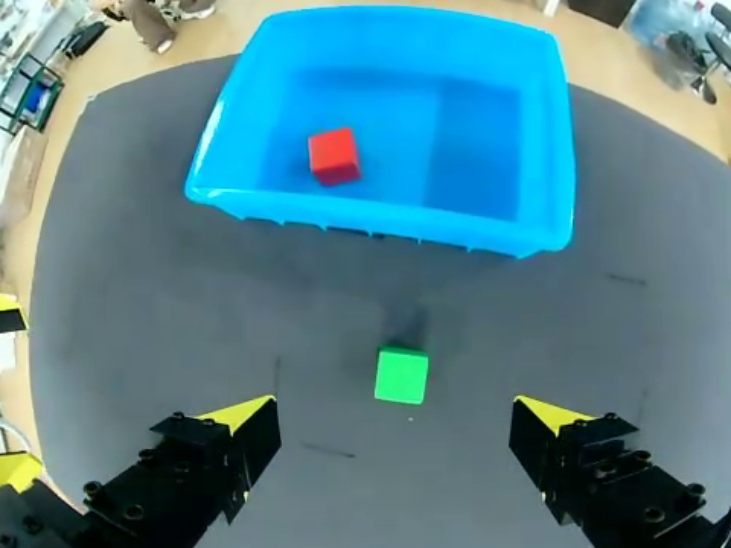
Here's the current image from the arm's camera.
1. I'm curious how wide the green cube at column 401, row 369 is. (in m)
0.029 m
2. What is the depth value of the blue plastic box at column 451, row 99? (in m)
0.229 m
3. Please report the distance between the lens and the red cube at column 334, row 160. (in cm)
19.8 cm
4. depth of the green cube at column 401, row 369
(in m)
0.189 m
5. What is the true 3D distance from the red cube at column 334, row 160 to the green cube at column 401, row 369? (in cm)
14.1 cm
